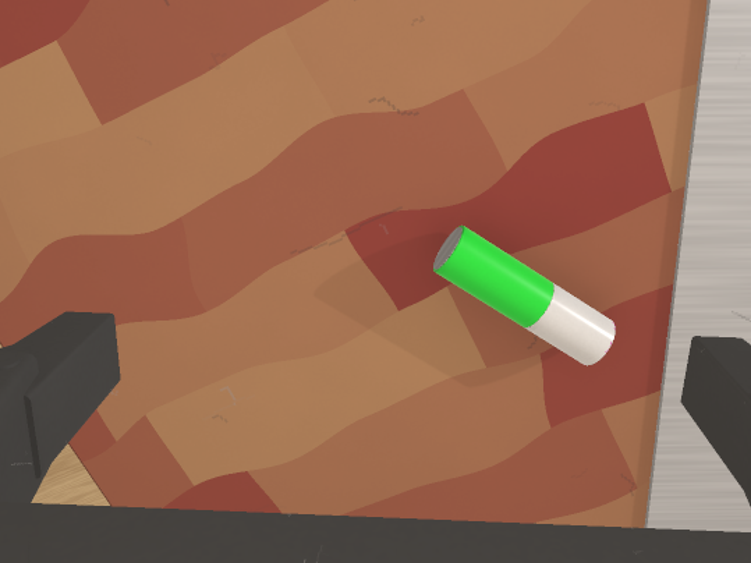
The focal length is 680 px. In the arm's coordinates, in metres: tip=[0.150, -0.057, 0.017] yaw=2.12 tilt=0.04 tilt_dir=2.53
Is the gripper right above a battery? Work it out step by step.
Battery: at (524, 296)
Spot straight below the gripper: (397, 238)
Offset right in the picture ≈ 0.032 m
Offset up in the picture ≈ -0.010 m
Picture right, in the arm's axes = (cos(yaw), sin(yaw)) = (cos(2.12), sin(2.12)) = (-0.522, 0.853)
Picture up, in the arm's axes = (-sin(yaw), cos(yaw)) = (-0.853, -0.522)
Move = offset right * picture right + offset up * picture up = 0.032 * (-0.522, 0.853) + (-0.010) * (-0.853, -0.522) = (-0.008, 0.033) m
Goal = tip + move = (0.150, -0.057) + (-0.008, 0.033) = (0.142, -0.024) m
Length of the move = sqrt((-0.008)^2 + 0.033^2) = 0.034 m
Lined up (within 0.02 m)? 0.034 >= 0.02, so no
